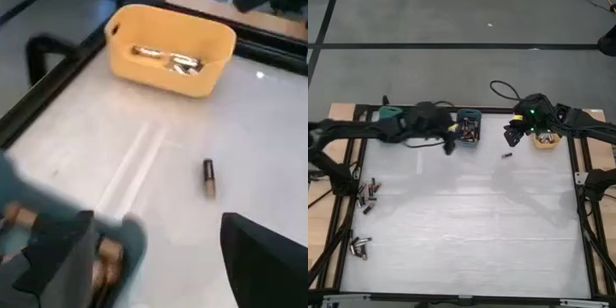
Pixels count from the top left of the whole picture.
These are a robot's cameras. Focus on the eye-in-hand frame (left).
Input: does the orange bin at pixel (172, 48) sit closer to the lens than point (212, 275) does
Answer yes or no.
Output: No.
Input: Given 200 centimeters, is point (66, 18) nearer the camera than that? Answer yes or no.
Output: No.
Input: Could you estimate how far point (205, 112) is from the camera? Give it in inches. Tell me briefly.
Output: The distance between the lens and point (205, 112) is 17.3 inches.
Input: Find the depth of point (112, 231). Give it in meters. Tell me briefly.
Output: From the lens, point (112, 231) is about 0.258 meters away.
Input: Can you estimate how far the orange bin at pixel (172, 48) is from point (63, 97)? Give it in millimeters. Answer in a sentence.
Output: The actual distance between point (63, 97) and the orange bin at pixel (172, 48) is close to 178 millimeters.
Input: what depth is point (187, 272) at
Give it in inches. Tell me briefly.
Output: Point (187, 272) lies at roughly 11.4 inches from the camera.
